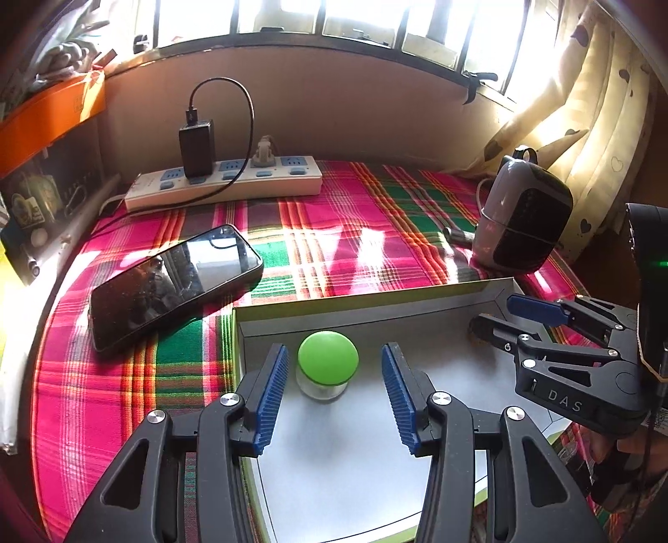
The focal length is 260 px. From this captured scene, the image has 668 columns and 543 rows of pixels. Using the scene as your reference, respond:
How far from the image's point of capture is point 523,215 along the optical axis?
202 mm

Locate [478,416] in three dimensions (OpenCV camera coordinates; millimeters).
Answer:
(49, 45, 69)

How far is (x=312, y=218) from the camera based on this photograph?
27.3cm

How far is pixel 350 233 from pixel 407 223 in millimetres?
83

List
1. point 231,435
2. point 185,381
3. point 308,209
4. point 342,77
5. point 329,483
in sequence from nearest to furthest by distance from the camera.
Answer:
point 231,435
point 329,483
point 185,381
point 308,209
point 342,77

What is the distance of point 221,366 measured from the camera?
153 mm

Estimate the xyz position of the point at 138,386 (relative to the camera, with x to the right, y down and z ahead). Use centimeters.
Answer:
(-13.3, 7.0, 12.8)

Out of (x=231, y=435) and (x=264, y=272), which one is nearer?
(x=231, y=435)

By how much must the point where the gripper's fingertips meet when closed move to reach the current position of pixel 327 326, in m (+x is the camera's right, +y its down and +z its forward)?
(-0.004, -0.005, 0.050)

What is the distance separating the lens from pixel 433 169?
0.473 metres

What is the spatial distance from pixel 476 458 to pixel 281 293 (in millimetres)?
195

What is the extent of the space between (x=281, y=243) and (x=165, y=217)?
0.500 feet

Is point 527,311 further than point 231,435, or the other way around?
point 527,311

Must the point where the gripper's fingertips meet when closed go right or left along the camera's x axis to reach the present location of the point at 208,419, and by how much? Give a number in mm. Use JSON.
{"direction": "left", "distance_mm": 38}

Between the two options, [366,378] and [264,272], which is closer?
[366,378]

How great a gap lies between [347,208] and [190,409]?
0.862ft

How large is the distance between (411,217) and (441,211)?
0.234ft

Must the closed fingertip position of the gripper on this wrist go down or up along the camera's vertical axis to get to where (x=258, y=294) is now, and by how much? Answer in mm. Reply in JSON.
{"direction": "up", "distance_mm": 27}

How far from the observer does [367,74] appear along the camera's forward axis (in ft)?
1.065

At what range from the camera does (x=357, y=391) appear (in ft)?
0.511

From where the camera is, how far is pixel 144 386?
130 millimetres

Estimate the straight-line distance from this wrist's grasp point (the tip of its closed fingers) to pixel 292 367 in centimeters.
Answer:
4.5

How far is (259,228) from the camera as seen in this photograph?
253 millimetres

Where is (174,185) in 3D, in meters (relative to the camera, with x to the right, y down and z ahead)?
(-0.191, -0.118, 0.250)

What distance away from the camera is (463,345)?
18.9 cm

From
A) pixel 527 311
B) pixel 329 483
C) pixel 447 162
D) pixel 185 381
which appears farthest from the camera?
pixel 447 162

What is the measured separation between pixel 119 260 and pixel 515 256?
424 mm
